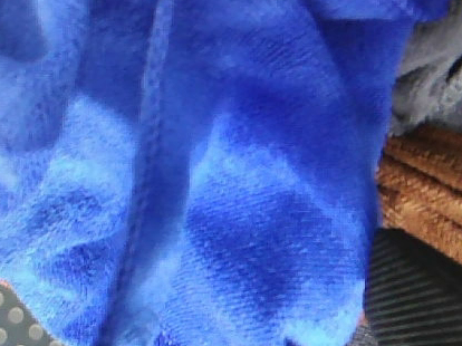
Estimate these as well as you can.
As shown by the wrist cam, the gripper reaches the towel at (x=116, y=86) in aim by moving up.
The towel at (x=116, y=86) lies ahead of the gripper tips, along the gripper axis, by 3 cm.
